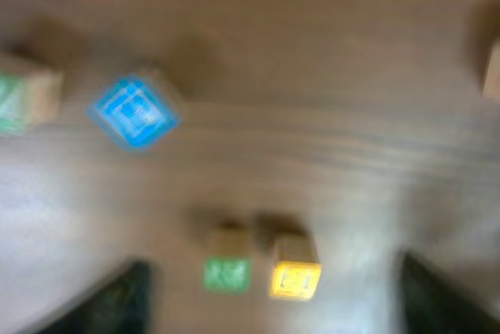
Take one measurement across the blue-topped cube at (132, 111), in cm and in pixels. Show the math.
True span ~ 3.3 cm
Endpoints: (111, 89), (157, 139)
Apparent span = sqrt((157 - 111)**2 + (139 - 89)**2) = 68 px
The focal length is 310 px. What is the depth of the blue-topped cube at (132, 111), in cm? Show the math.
Depth = focal length * true span / apparent span = 310 * 3.3 / 68 = 15.0 cm
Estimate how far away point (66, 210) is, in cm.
22.0
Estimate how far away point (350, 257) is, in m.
0.24
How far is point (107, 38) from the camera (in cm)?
16.7
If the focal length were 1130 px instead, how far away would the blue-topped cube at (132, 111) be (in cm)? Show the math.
Depth = focal length * true span / apparent span = 1130 * 3.3 / 68 = 54.8 cm
